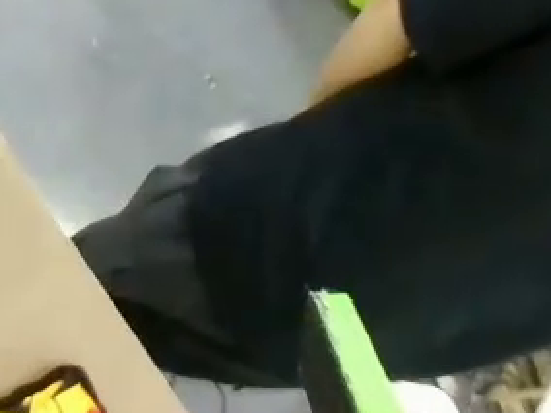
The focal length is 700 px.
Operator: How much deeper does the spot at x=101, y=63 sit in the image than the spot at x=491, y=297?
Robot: 1.13 m behind.
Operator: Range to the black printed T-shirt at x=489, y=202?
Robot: About 0.57 m.
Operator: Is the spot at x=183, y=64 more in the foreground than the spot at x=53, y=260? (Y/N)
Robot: N
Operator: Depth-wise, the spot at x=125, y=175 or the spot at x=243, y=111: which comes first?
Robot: The spot at x=125, y=175 is in front.
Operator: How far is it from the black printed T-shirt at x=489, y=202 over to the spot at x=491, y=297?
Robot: Roughly 0.09 m.
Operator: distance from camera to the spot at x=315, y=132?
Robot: Looks like 0.71 m.
